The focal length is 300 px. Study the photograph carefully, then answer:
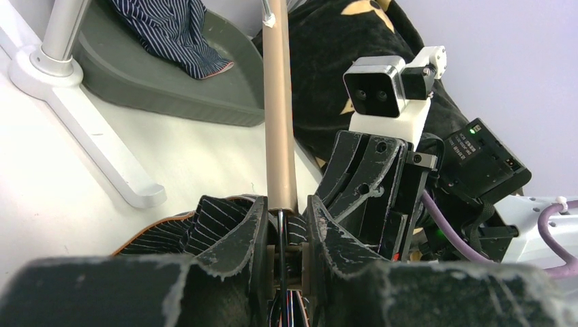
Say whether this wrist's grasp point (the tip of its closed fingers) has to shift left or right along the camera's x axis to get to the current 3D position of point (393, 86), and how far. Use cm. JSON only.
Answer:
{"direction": "right", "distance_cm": 7.2}

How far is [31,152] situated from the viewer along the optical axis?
0.901 ft

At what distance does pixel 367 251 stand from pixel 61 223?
0.291 meters

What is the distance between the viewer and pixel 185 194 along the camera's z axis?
14.60 inches

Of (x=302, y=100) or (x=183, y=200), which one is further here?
(x=302, y=100)

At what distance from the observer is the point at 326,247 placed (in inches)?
3.30

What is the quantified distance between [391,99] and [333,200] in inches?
3.38

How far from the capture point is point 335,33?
585mm

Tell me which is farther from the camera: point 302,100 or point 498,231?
point 302,100

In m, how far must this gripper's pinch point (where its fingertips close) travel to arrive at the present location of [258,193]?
0.329

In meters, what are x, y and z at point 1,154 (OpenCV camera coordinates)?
(-0.257, -0.009, 0.257)

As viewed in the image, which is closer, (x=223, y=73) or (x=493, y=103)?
(x=223, y=73)

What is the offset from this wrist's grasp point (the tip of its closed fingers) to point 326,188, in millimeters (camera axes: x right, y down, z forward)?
(26, -1, 61)

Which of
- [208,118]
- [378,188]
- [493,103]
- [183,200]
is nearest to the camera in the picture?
[378,188]

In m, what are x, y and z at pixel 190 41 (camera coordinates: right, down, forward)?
(-0.193, -0.229, 0.547)

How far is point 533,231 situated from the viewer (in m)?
0.283

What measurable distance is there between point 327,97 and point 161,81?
0.303m

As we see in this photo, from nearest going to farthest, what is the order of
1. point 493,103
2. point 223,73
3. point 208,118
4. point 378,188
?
1. point 378,188
2. point 208,118
3. point 223,73
4. point 493,103

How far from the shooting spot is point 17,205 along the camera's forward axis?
0.804 ft

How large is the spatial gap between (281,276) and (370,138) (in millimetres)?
134

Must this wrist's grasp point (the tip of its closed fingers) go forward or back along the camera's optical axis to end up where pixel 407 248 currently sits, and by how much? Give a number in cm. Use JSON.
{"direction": "forward", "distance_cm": 6.6}

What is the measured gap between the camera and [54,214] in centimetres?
26.0

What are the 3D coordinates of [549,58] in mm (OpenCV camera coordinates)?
(517, -213, 588)

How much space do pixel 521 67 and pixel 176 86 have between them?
68.7 cm

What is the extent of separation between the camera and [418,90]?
8.31 inches

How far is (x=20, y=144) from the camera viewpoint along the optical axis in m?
0.272

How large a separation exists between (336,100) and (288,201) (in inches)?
19.07
